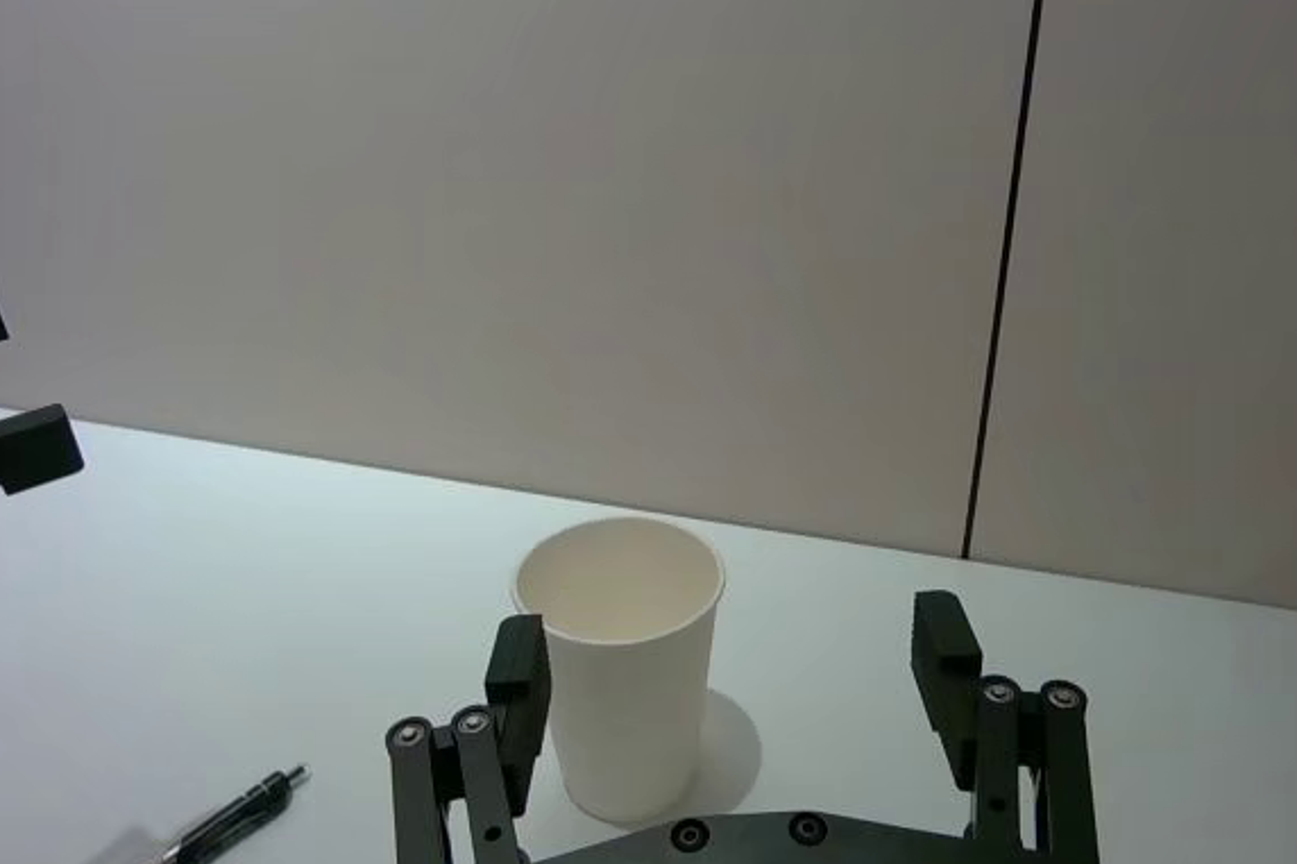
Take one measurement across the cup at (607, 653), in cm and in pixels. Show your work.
Physical size: about 12.7 cm
Endpoints: (584, 809), (629, 518)
Size in pixels = sqrt((629 - 584)^2 + (809 - 518)^2) = 294 px
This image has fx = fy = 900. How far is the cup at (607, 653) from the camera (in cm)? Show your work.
Depth = focal length * physical size / size in pixels = 900 * 12.7 / 294 = 38.9 cm
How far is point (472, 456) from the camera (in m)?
0.651
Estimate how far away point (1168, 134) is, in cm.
44.0
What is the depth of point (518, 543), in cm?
59.3
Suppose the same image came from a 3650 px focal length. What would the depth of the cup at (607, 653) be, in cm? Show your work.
Depth = focal length * physical size / size in pixels = 3650 * 12.7 / 294 = 157.7 cm
